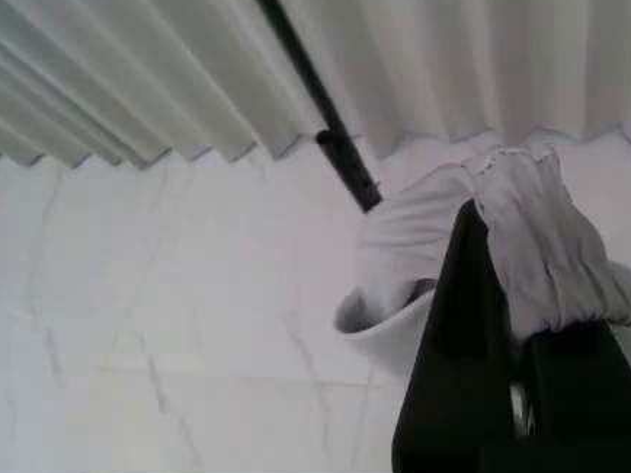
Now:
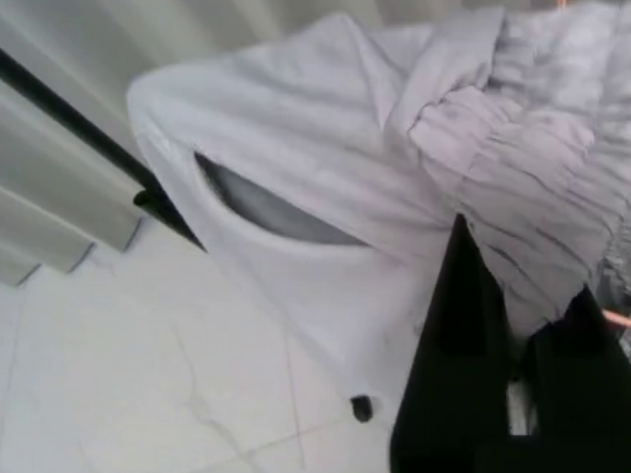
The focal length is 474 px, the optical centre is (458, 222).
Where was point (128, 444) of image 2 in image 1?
[229, 330]
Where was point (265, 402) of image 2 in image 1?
[349, 344]
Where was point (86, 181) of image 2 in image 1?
[270, 90]
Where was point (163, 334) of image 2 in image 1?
[285, 246]
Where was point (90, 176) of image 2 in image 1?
[275, 88]
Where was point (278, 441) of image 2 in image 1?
[348, 384]
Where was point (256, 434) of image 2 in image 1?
[332, 369]
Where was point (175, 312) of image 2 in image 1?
[301, 230]
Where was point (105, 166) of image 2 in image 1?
[289, 83]
